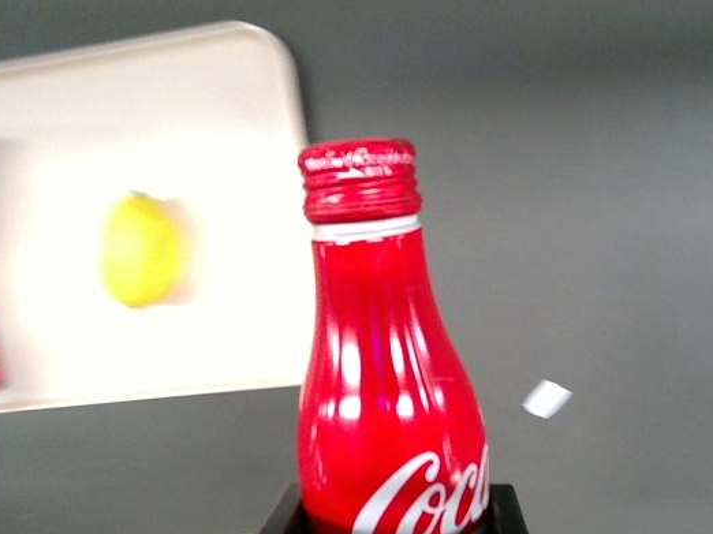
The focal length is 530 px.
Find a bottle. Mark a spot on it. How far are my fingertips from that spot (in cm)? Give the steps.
Where the fingertips would meet: pixel (393, 509), depth: about 15.5 cm
Bottle: pixel (391, 443), depth: about 11.9 cm
Forward = object depth - fingertip depth = 11.9 - 15.5 = -3.6 cm
Right of the fingertips: about 0.2 cm
Down from the fingertips: about -2.7 cm
Straight-line distance = sqrt(forward^2 + right^2 + down^2) = sqrt((-3.6)^2 + 0.2^2 + (-2.7)^2) = 4.5 cm
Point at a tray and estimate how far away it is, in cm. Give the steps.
Position in the image: (185, 116)
Opposite edges: (132, 40), (151, 397)
Span in pixels = sqrt((151 - 132)^2 + (397 - 40)^2) = 358 px
True span: about 27.5 cm
Distance = focal length * true span / span in pixels = 530 * 27.5 / 358 = 40.7 cm
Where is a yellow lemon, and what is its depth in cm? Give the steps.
Position in the image: (142, 245)
Opposite edges: (135, 307), (151, 198)
Span in pixels = sqrt((151 - 135)^2 + (307 - 198)^2) = 110 px
True span: about 8.0 cm
Distance = focal length * true span / span in pixels = 530 * 8.0 / 110 = 38.5 cm
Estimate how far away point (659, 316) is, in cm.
38.5
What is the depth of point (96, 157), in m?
0.402
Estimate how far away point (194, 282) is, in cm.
41.3
